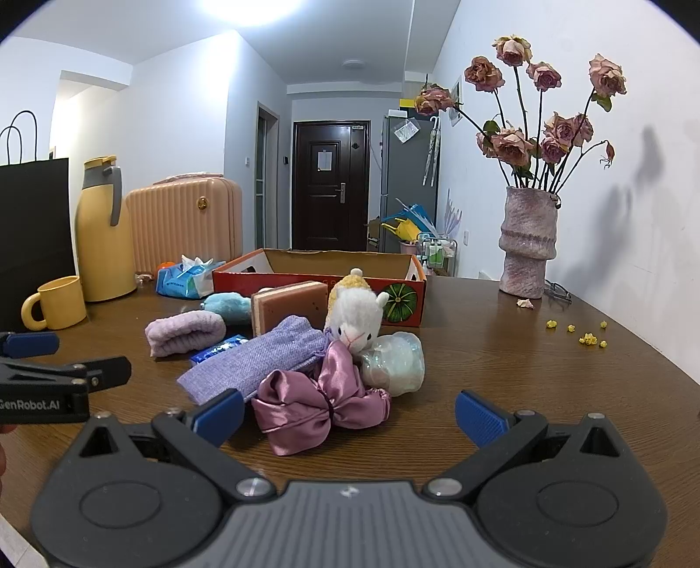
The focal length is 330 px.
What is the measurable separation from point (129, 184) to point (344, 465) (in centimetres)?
375.7

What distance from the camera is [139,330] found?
0.433 m

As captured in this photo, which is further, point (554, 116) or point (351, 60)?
point (351, 60)

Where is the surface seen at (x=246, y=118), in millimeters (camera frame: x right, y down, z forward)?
(-1118, -2121, 2914)

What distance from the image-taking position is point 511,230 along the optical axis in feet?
2.071

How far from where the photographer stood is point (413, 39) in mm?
2244

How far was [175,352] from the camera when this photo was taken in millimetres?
367

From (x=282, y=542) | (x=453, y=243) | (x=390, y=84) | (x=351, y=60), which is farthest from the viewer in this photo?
(x=390, y=84)

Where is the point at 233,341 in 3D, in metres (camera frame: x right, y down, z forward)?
(-0.134, 0.030, 0.354)

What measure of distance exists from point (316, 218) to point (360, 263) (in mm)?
4482

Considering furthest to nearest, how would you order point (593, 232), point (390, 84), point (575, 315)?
point (390, 84) > point (593, 232) > point (575, 315)

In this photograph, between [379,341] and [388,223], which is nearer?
[379,341]

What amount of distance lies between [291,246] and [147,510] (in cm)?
528.8

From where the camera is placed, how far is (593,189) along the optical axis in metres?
0.606

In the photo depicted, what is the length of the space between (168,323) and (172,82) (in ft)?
11.451

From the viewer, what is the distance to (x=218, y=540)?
3.9 cm

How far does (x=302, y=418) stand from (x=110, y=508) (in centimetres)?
19.6

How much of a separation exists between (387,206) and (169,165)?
226.5 cm

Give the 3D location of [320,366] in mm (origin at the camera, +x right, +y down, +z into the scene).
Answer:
(-28, 47, 298)

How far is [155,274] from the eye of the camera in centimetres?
72.1

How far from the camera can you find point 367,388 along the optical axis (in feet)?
0.952

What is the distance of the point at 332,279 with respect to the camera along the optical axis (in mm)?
466

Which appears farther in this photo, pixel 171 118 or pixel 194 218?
pixel 171 118
